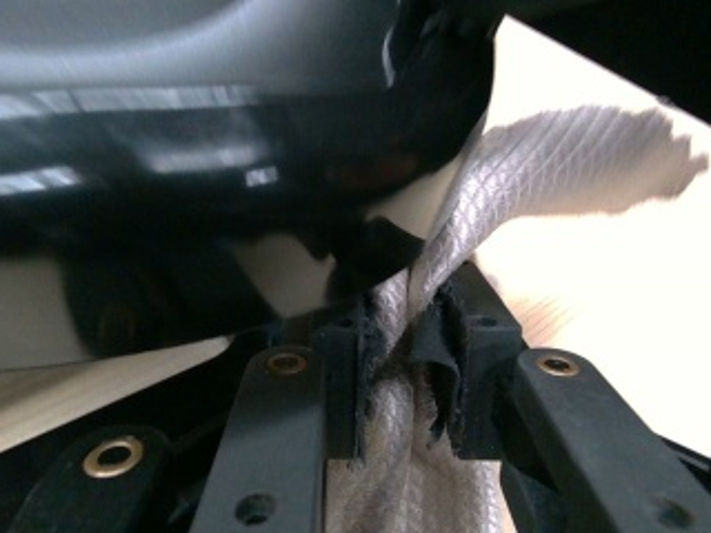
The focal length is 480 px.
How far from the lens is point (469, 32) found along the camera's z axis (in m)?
0.07

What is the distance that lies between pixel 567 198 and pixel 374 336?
4.9 cm

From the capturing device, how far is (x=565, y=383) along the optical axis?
0.06m

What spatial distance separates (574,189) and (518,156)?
0.01 metres

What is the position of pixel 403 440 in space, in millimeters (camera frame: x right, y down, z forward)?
(8, 30, 82)

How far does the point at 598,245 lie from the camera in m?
0.21

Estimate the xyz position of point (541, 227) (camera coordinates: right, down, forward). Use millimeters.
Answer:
(83, -17, 216)

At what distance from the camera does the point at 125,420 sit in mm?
129

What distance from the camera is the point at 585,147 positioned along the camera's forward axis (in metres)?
0.09

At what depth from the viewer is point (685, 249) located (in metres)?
0.22

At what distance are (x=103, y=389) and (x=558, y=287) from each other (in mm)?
167

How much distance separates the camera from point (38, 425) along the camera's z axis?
0.13m

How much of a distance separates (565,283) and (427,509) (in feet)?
0.45

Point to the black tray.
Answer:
(158, 134)

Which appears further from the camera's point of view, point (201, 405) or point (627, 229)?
point (627, 229)

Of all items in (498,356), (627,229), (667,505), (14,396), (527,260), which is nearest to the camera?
(667,505)

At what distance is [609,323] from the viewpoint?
0.18m

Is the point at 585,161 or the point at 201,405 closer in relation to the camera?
the point at 585,161
